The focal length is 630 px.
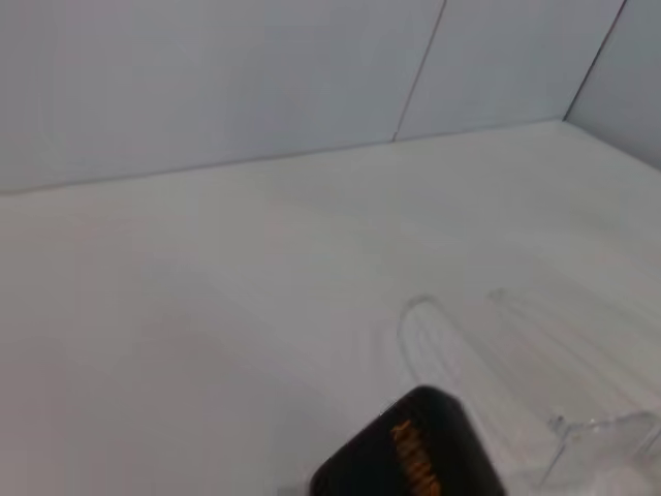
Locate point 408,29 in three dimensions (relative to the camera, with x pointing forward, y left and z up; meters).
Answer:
(0.552, -0.074, 0.193)

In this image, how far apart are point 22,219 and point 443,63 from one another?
0.415 meters

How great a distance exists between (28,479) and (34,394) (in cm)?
4.3

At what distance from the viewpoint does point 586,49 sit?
2.616 feet

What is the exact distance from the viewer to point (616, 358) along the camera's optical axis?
44.0 cm

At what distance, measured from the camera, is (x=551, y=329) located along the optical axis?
1.460 ft

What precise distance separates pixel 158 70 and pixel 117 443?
0.784 ft

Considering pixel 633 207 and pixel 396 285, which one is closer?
pixel 396 285

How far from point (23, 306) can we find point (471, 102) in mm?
521

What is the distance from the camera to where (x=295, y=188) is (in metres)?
0.505

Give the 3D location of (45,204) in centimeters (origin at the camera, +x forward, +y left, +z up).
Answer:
(39.3, 17.2, 2.9)

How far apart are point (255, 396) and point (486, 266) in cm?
24.6

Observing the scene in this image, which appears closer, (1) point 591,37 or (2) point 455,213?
(2) point 455,213

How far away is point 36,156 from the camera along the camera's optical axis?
0.385 meters

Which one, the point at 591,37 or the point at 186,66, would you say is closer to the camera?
the point at 186,66

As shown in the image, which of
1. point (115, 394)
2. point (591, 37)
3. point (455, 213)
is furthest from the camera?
point (591, 37)

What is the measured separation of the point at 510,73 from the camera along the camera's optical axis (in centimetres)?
71.0

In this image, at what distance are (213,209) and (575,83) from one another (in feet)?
1.945

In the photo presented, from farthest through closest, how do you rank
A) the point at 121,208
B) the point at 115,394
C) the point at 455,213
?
the point at 455,213, the point at 121,208, the point at 115,394

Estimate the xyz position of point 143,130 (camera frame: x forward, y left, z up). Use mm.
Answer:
(424, 121, 81)

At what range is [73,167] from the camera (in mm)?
406

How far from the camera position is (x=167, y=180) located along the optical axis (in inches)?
18.00

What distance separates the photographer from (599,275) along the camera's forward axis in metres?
0.531
